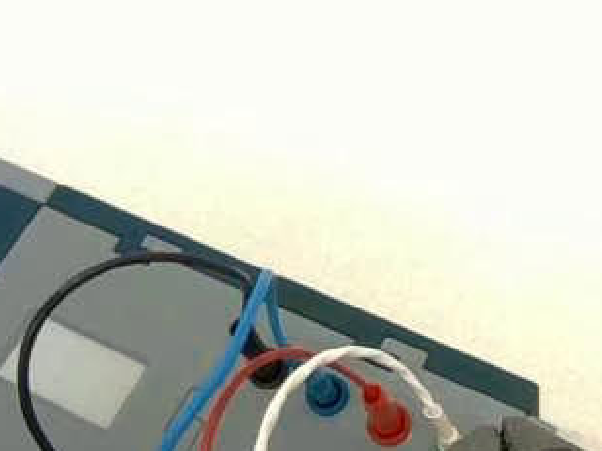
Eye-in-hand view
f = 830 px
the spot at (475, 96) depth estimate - 417 mm
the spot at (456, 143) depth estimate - 406 mm
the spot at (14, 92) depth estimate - 494 mm
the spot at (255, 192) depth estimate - 422 mm
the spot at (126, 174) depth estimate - 448 mm
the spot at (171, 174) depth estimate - 441 mm
